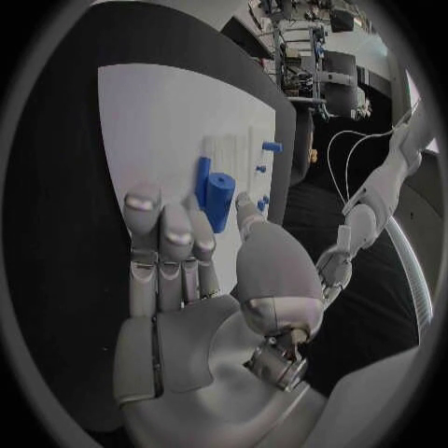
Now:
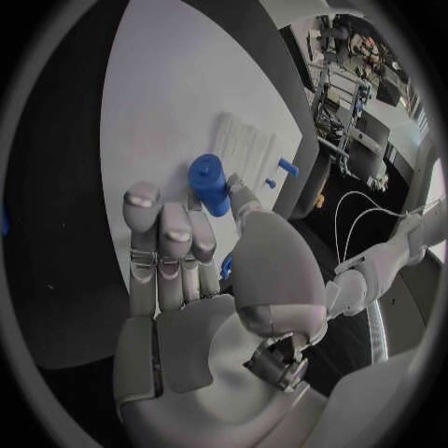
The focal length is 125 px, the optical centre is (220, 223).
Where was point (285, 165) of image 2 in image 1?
[268, 147]
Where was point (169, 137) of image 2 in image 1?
[170, 180]
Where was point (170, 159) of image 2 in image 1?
[176, 196]
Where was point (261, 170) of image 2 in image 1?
[250, 162]
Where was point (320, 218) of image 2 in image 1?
[319, 170]
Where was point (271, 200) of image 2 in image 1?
[266, 183]
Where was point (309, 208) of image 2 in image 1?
[305, 167]
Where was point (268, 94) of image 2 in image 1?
[234, 97]
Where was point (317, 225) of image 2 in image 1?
[318, 179]
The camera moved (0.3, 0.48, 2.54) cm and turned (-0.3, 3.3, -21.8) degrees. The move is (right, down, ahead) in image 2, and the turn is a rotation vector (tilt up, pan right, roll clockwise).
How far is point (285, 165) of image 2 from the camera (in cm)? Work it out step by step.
In image 1: (268, 147)
Lens distortion: too large to triangulate
Estimated depth ≈ 22.0 cm
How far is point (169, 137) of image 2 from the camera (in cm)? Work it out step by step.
In image 1: (170, 180)
Lens distortion: too large to triangulate
Estimated depth ≈ 9.7 cm
